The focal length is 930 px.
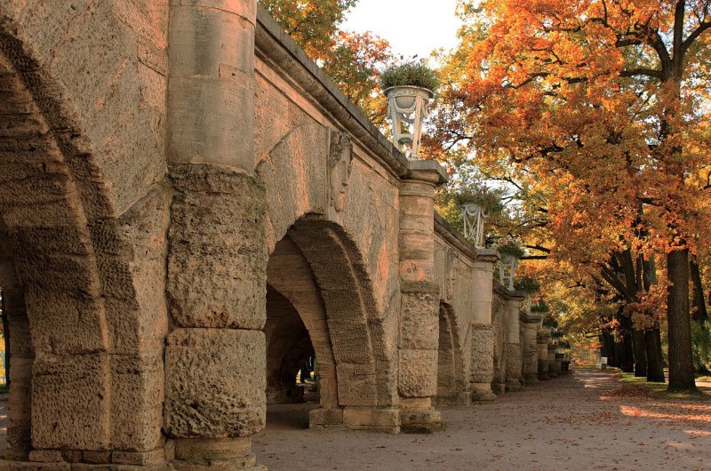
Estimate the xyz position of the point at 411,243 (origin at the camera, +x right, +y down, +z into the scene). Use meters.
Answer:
(0.73, 0.10, 12.04)

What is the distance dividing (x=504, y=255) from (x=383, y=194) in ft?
57.2

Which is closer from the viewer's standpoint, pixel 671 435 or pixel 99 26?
pixel 99 26

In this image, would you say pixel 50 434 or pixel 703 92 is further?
pixel 703 92

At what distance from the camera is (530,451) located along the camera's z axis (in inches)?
382

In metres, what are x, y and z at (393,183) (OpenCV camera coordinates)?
(0.48, -0.66, 11.76)

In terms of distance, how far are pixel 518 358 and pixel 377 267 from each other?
18122mm

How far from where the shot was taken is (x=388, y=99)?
12.2 meters

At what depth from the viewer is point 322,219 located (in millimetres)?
8648

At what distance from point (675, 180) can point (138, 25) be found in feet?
47.7

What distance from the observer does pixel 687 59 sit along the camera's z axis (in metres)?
20.7

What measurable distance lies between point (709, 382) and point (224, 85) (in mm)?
25738

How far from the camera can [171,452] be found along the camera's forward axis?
5359 mm

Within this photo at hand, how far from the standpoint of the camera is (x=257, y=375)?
18.5 ft

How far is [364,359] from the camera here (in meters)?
11.0

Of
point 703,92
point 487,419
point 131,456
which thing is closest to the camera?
point 131,456

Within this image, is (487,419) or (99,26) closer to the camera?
(99,26)

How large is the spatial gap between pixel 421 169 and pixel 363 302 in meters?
2.27

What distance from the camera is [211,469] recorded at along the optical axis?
5.41 meters

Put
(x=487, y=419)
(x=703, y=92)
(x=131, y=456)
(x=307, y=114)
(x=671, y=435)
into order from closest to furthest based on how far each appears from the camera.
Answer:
(x=131, y=456)
(x=307, y=114)
(x=671, y=435)
(x=487, y=419)
(x=703, y=92)

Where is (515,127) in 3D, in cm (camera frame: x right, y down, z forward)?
(336, -228, 1958)

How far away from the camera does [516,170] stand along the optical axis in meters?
26.6

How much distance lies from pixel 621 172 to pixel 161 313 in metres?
14.0
